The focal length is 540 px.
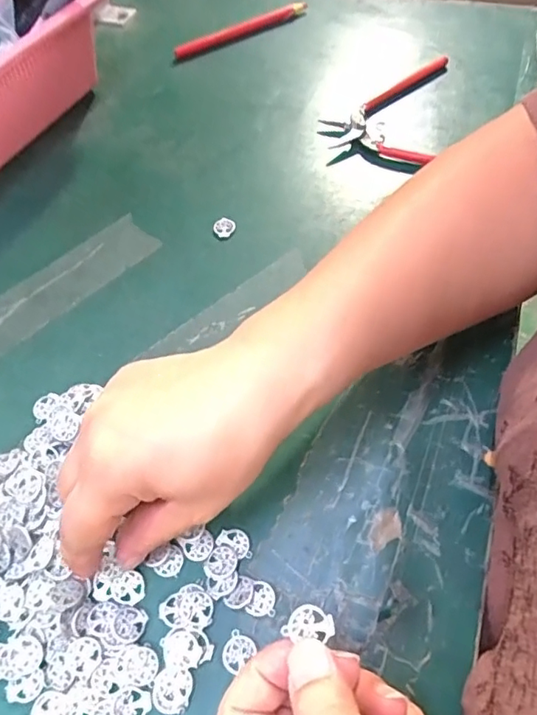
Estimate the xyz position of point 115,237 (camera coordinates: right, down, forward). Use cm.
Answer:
(-10.7, -8.4, 37.4)

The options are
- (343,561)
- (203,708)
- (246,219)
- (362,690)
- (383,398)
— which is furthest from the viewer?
(246,219)

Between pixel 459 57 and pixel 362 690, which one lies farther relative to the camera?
pixel 459 57

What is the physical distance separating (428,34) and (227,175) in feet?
0.843

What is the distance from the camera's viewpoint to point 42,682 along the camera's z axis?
0.234 m

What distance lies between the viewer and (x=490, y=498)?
0.265 m

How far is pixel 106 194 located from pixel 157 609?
29.2cm

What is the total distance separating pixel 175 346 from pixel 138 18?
15.34 inches

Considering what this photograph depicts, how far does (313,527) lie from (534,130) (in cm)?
21.2

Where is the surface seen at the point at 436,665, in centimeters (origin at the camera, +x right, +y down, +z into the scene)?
(7.1, 13.1, 22.9)

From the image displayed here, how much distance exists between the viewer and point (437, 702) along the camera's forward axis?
0.222 m

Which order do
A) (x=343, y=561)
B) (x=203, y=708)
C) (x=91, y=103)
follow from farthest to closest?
1. (x=91, y=103)
2. (x=343, y=561)
3. (x=203, y=708)

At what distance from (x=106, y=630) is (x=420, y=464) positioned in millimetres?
168

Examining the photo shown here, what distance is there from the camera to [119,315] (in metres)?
0.335

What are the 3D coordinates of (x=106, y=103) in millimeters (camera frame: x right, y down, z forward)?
(-138, -217, 458)

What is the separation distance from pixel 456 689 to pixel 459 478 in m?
0.093

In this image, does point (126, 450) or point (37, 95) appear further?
point (37, 95)

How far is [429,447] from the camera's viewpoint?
0.926 ft

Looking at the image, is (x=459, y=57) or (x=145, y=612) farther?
(x=459, y=57)

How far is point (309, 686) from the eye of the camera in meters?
0.177

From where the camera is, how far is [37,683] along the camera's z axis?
234 millimetres

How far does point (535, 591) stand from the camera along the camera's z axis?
185mm

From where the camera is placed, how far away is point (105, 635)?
9.31 inches
